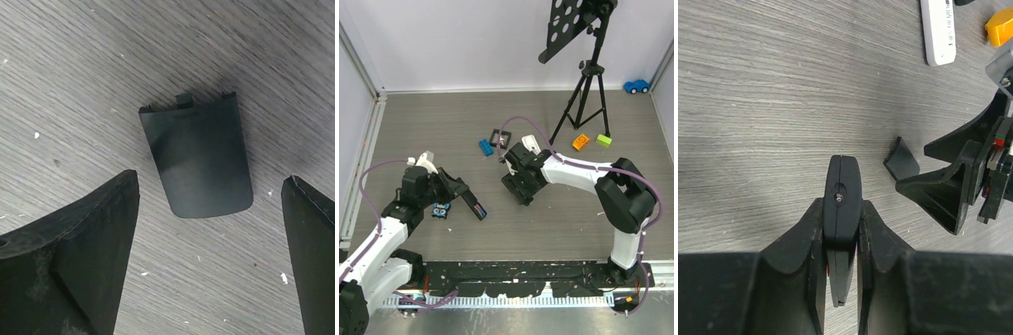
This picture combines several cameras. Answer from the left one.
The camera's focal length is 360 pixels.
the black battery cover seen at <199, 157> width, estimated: 1.5 inches
